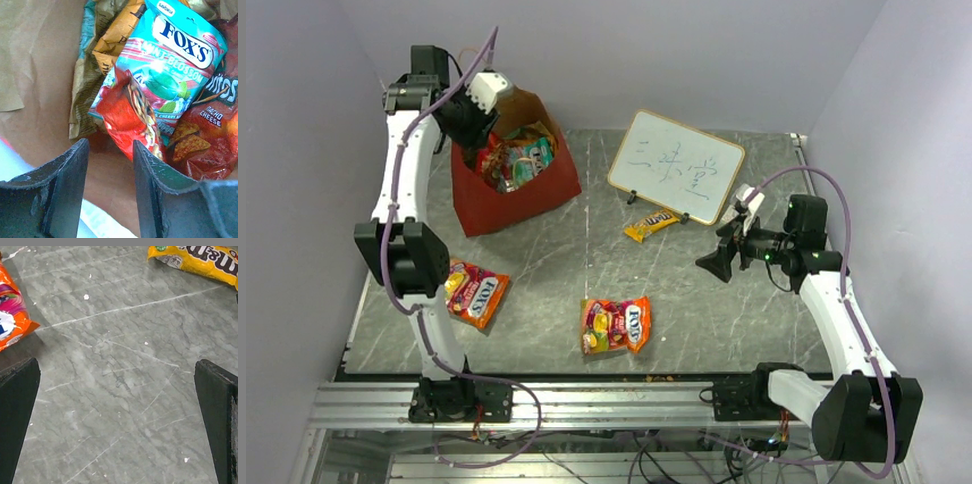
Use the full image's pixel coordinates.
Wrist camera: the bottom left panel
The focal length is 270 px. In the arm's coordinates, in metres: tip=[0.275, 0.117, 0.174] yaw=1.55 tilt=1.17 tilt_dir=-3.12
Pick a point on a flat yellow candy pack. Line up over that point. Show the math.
Flat yellow candy pack: pixel (198, 256)
Spot straight below the gripper: (137, 387)
Gap right in the picture ≈ 0.073 m
Gap up in the picture ≈ 0.147 m
Picture right, in the arm's axes = (cos(yaw), sin(yaw)) = (cos(1.55), sin(1.55)) = (0.021, 1.000)
Picture up, in the arm's axes = (-sin(yaw), cos(yaw)) = (-1.000, 0.021)
Move = gap right * picture right + gap up * picture up = 0.073 * (0.021, 1.000) + 0.147 * (-1.000, 0.021) = (-0.145, 0.076) m
Target = tip + move = (0.275, 0.117) + (-0.145, 0.076) = (0.130, 0.193) m
Length of the move = sqrt((-0.145)^2 + 0.076^2) = 0.164 m
Lined up to begin with (within 0.02 m)? 0.164 >= 0.02, so no
